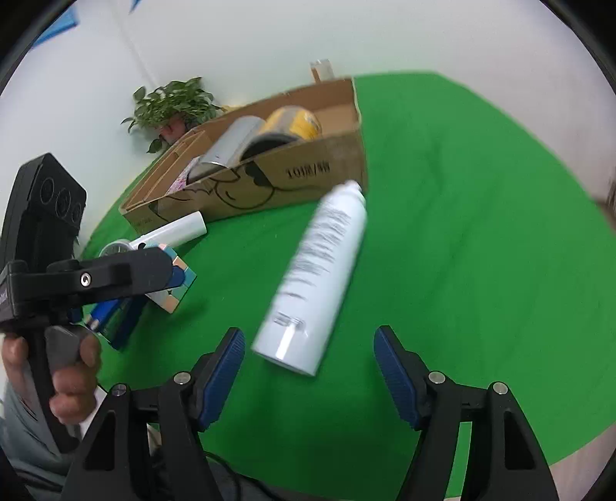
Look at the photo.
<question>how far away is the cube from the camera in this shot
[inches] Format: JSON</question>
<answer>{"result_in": 10.6}</answer>
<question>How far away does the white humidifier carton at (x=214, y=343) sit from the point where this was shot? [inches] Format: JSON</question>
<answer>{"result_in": null}</answer>
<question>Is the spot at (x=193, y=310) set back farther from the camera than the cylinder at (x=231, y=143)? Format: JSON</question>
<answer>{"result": false}</answer>
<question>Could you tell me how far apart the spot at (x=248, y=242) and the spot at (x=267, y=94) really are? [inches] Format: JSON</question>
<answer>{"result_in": 39.0}</answer>
